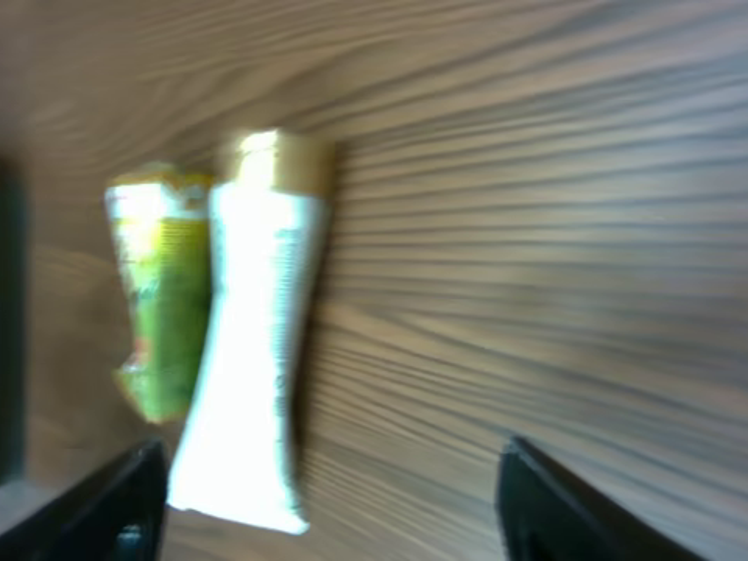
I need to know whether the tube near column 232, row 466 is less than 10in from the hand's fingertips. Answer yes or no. yes
